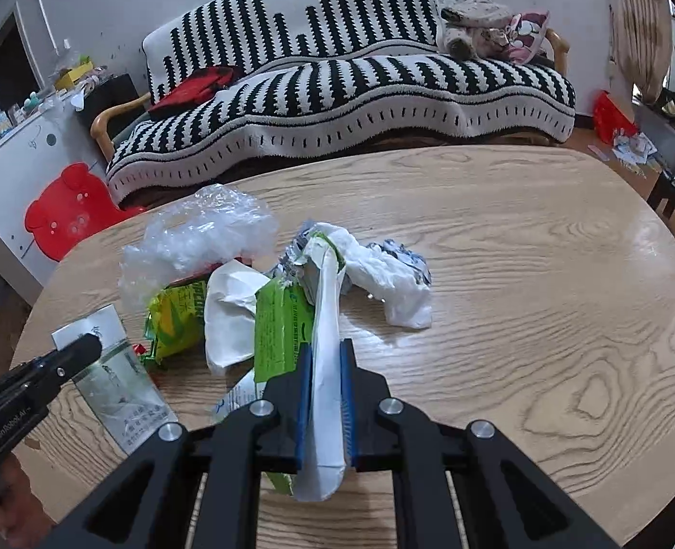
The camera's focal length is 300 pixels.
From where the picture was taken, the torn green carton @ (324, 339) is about 5 in away.
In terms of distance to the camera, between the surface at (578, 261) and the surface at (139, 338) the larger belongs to the surface at (139, 338).
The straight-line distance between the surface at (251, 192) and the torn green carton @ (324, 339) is 14 in.
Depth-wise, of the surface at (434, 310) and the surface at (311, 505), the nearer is the surface at (311, 505).
